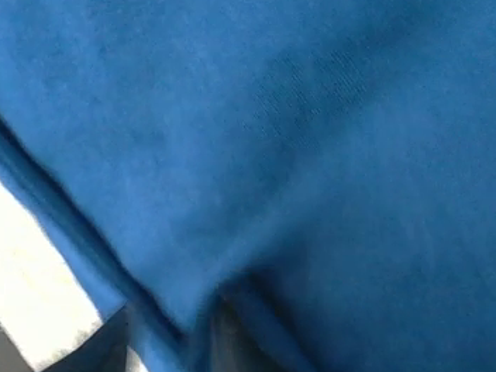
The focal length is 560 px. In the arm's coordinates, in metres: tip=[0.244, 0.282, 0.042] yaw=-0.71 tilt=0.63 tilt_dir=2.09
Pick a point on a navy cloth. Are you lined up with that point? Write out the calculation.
Navy cloth: pixel (351, 123)
Going straight down, the gripper lands at: (225, 266)
Offset right in the picture ≈ 0.030 m
Offset up in the picture ≈ 0.054 m
Picture right, in the arm's axes = (cos(yaw), sin(yaw)) = (cos(-0.71), sin(-0.71)) = (0.758, -0.652)
Picture up, in the arm's axes = (-sin(yaw), cos(yaw)) = (0.652, 0.758)
Move = offset right × picture right + offset up × picture up = 0.030 × (0.758, -0.652) + 0.054 × (0.652, 0.758) = (0.058, 0.021) m
Goal = tip + move = (0.244, 0.282) + (0.058, 0.021) = (0.302, 0.303) m
Length of the move = √(0.058² + 0.021²) = 0.062 m
Lined up (within 0.02 m)? 0.062 ≥ 0.02, so no
